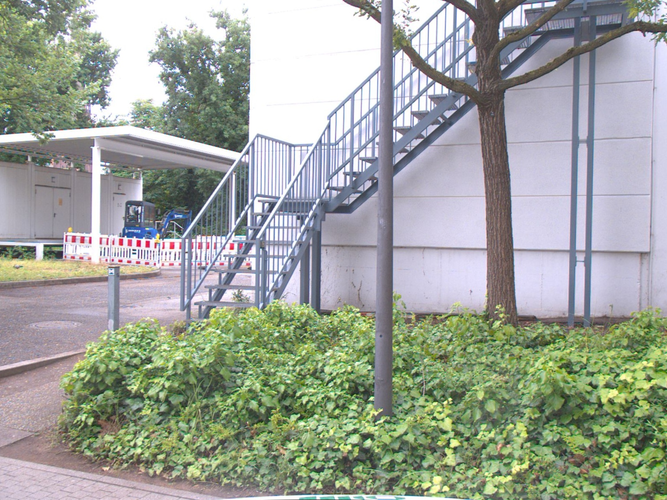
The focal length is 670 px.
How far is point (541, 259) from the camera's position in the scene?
998cm

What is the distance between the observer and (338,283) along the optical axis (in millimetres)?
10970

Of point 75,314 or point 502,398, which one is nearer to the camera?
point 502,398

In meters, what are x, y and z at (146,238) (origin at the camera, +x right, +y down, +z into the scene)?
(-6.83, -0.38, 24.39)

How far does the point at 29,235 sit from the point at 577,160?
970 inches

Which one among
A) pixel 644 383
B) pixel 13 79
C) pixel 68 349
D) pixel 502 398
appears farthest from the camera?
pixel 13 79

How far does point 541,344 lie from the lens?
562 cm

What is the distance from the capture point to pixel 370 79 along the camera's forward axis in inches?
376

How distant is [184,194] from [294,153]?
117ft

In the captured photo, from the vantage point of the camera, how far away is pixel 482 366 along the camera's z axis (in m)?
5.02

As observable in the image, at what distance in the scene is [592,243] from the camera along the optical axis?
29.4 ft

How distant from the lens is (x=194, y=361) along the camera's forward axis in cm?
462

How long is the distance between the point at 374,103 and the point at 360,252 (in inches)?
90.2

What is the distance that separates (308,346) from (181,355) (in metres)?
1.68

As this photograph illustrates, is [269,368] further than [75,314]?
No

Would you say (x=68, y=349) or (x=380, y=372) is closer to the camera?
(x=380, y=372)

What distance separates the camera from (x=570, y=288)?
9.86 meters

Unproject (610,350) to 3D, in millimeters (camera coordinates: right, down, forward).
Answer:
(1889, 651, 4647)

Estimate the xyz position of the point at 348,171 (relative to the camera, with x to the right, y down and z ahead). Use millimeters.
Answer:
(240, -1213, 10983)

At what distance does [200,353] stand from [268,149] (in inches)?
267

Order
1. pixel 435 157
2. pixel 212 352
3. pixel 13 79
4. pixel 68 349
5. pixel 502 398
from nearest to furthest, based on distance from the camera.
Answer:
pixel 502 398, pixel 212 352, pixel 68 349, pixel 435 157, pixel 13 79

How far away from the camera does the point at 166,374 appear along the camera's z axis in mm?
4796

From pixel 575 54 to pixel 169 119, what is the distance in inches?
1331
